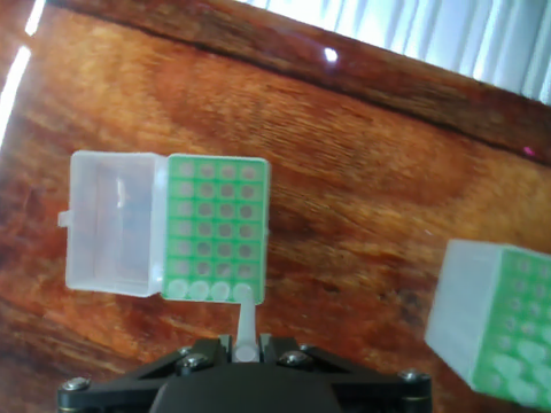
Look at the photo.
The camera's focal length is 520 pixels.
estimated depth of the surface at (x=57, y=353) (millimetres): 568
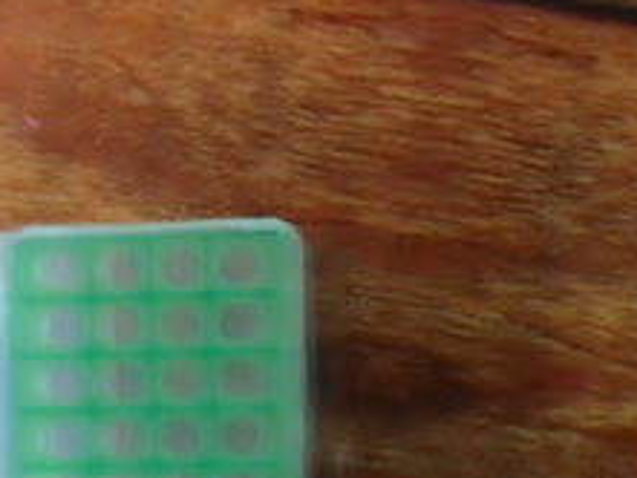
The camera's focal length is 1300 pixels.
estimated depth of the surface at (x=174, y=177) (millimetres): 519
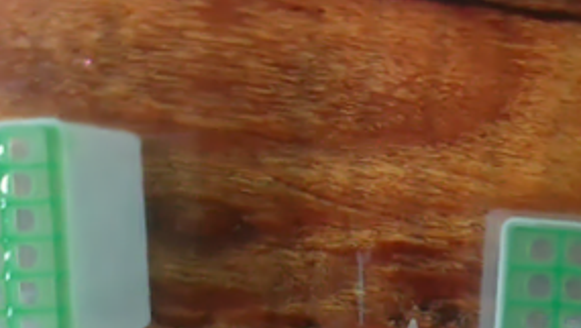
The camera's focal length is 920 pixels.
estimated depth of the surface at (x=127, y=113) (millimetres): 581
